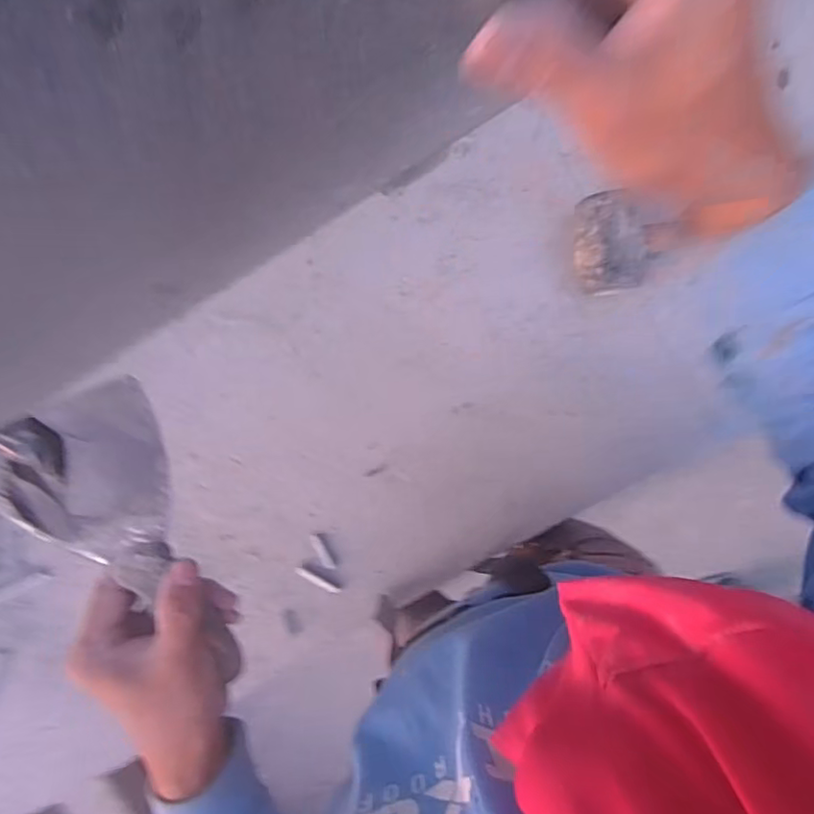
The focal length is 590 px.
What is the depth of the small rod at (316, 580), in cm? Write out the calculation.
Opposite edges: (299, 566), (339, 593)
Real size ≈ 5.6 cm
Size in pixels = √((339 - 299)² + (593 - 566)²) = 48 px
Distance = focal length × real size / size in pixels = 590 × 5.6 / 48 = 68.8 cm
